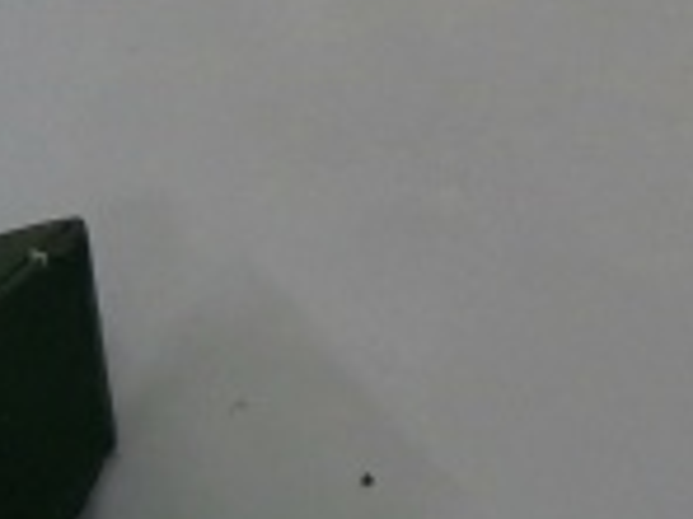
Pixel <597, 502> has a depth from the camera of 9.2 centimeters.
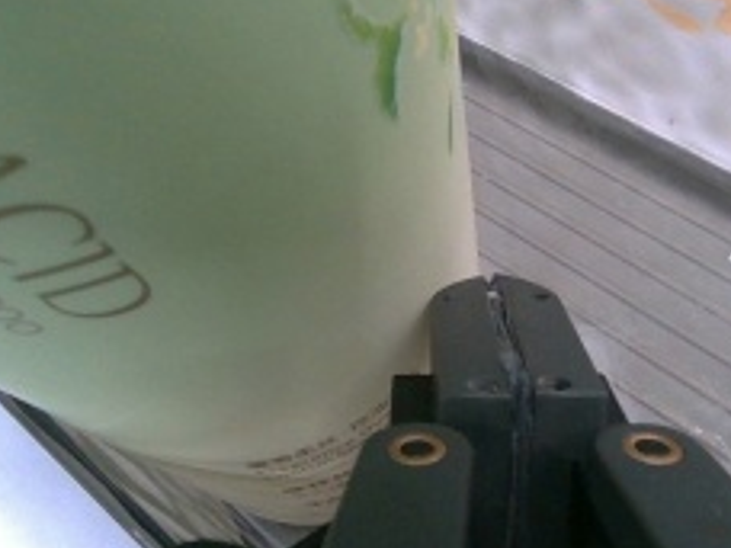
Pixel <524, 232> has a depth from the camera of 18.6 centimeters.
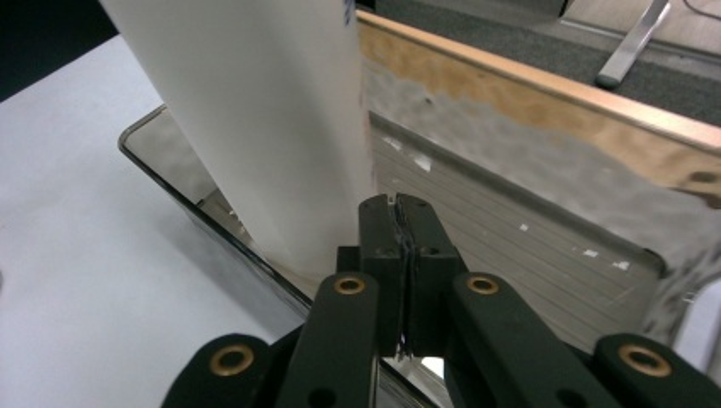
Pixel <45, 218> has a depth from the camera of 26.6 centimeters.
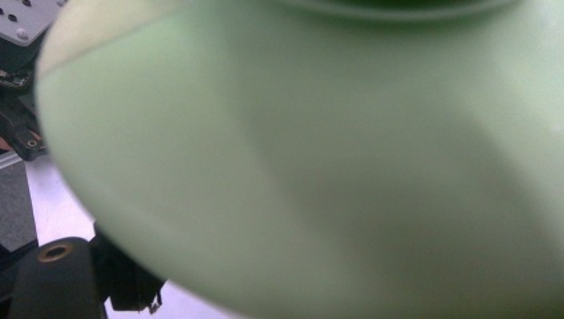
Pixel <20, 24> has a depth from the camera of 21.0 centimeters.
